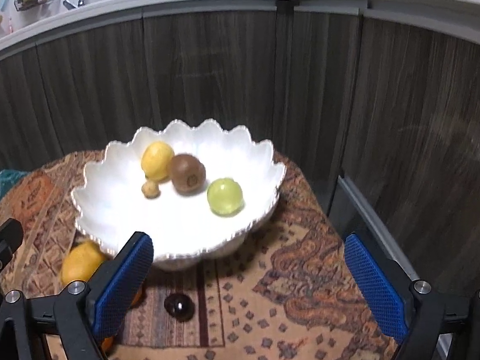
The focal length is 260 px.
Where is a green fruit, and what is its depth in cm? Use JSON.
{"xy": [224, 192], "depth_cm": 32.1}
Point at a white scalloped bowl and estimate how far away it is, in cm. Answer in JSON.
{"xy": [187, 234], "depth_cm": 30.9}
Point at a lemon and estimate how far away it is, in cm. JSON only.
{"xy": [157, 155], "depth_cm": 37.4}
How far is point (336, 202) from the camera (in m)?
0.551
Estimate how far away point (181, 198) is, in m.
0.363
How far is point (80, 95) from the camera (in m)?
0.696
